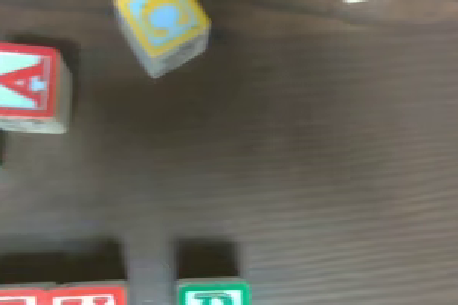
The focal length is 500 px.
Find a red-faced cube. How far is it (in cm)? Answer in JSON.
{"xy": [23, 96], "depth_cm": 19.7}
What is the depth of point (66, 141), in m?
0.23
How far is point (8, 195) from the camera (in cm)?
22.1
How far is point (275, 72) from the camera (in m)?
0.25
